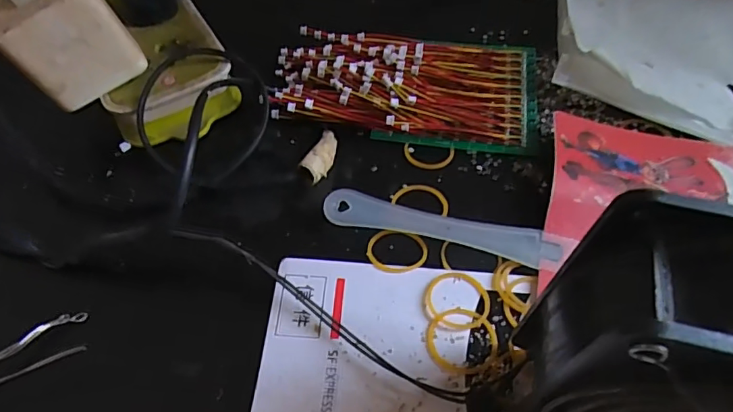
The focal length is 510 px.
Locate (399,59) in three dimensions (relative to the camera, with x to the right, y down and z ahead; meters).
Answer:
(0.021, -0.093, 0.324)

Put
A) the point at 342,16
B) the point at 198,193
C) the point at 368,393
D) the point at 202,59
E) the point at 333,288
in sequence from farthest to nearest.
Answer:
the point at 342,16, the point at 202,59, the point at 198,193, the point at 333,288, the point at 368,393

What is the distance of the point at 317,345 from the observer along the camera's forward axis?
23.0 cm

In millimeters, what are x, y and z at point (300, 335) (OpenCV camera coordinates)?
(-30, 59, 233)

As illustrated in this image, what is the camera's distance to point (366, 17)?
0.410 m

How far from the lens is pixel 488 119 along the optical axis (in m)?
0.314

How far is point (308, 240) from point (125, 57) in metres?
0.140

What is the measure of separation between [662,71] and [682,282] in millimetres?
247

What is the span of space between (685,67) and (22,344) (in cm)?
40.5

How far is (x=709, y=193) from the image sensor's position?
276 mm

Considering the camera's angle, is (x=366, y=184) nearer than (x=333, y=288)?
No

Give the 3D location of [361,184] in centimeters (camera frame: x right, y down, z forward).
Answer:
(-0.3, -1.2, 29.0)

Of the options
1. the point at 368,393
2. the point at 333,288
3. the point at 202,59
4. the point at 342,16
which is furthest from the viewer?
the point at 342,16

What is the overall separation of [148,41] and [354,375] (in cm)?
23.4

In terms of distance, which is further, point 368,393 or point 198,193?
point 198,193

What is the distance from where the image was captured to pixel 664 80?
0.319m

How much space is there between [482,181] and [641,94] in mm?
110

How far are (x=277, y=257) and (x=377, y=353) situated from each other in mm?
70

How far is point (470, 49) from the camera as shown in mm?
347

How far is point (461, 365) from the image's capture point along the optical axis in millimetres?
224

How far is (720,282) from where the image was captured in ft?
0.412

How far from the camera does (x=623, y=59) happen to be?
1.037 ft

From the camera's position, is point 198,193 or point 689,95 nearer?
point 198,193
